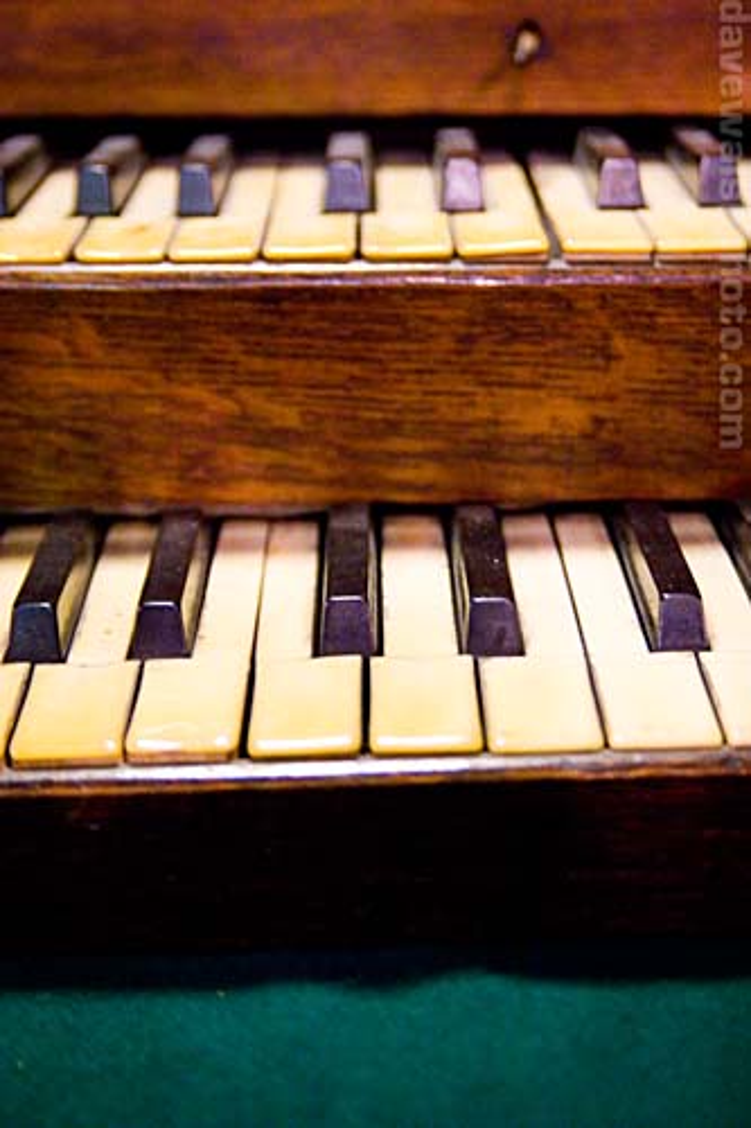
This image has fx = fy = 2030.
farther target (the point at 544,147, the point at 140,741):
the point at 544,147
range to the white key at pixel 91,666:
16.2 inches
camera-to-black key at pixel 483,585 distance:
16.6 inches
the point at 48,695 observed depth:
15.9 inches
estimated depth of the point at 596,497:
18.2 inches
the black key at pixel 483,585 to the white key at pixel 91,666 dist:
3.3 inches
